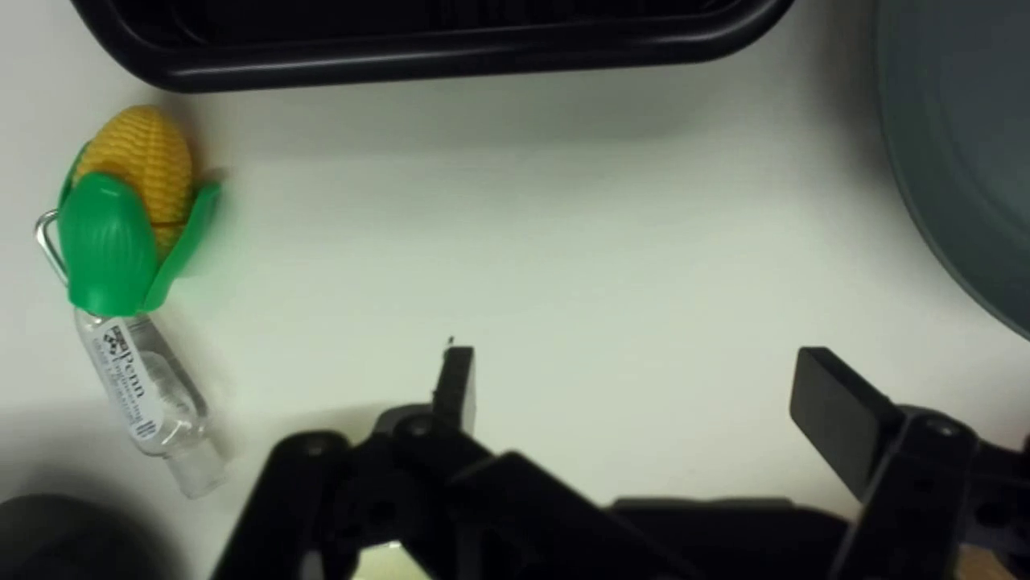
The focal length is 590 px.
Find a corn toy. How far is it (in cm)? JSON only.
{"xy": [130, 214], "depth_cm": 20.6}
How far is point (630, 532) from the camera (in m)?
0.079
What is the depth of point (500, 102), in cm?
22.2
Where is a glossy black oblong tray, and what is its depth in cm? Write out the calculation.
Position in the image: (198, 45)
Endpoints: (102, 45), (746, 45)
Size in pixels = 746 − 102 = 644 px
Real size ≈ 21.4 cm
Distance = focal length × real size ÷ size in pixels = 590 × 21.4 ÷ 644 = 19.6 cm
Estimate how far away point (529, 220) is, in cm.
23.4
